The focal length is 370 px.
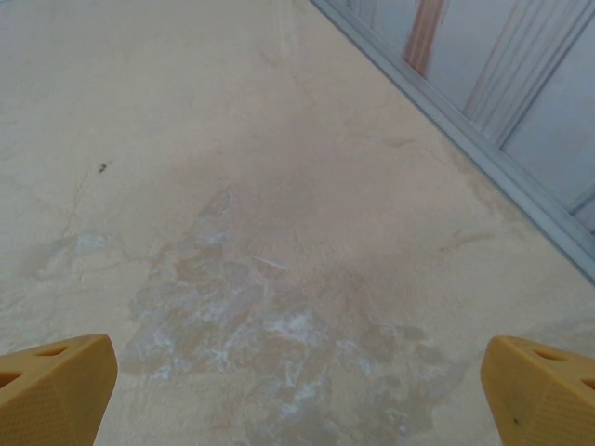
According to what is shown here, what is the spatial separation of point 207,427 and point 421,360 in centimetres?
10.9

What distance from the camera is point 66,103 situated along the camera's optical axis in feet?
0.913

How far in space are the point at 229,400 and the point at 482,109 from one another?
0.287 m

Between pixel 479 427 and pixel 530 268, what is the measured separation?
0.303ft

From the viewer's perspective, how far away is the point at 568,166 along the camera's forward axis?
0.248 meters

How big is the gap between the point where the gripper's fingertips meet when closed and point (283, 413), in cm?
9.8

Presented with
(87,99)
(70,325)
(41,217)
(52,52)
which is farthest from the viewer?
(52,52)

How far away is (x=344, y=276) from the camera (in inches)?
8.12

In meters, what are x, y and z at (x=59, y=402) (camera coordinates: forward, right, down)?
(0.075, -0.049, 0.038)

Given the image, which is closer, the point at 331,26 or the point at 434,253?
the point at 434,253

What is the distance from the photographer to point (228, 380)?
0.181 meters

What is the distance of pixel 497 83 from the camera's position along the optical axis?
0.279 meters

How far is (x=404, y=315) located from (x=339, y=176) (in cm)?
9.6

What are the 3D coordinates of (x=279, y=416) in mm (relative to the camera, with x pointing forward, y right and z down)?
(172, -8, 93)

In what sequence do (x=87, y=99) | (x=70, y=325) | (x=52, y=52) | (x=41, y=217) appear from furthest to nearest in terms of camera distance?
(x=52, y=52)
(x=87, y=99)
(x=41, y=217)
(x=70, y=325)

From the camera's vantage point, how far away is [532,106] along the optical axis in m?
0.261

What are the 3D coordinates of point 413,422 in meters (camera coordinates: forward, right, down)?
(0.170, 0.055, 0.094)

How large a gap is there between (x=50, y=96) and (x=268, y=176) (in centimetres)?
19.0

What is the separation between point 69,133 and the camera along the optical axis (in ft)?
0.864

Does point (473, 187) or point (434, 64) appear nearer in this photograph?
point (473, 187)

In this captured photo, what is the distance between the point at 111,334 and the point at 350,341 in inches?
4.98

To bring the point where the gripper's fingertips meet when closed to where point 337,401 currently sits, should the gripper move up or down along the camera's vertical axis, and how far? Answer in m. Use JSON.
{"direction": "down", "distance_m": 0.053}

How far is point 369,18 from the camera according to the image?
38.0 centimetres

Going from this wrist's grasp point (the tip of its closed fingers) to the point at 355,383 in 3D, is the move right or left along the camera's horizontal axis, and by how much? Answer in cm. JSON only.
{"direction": "right", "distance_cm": 2.9}

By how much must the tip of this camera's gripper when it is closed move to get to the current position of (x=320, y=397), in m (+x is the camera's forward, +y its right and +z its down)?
(0.082, 0.011, 0.051)

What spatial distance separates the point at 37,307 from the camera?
0.201m

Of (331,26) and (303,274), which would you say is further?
(331,26)
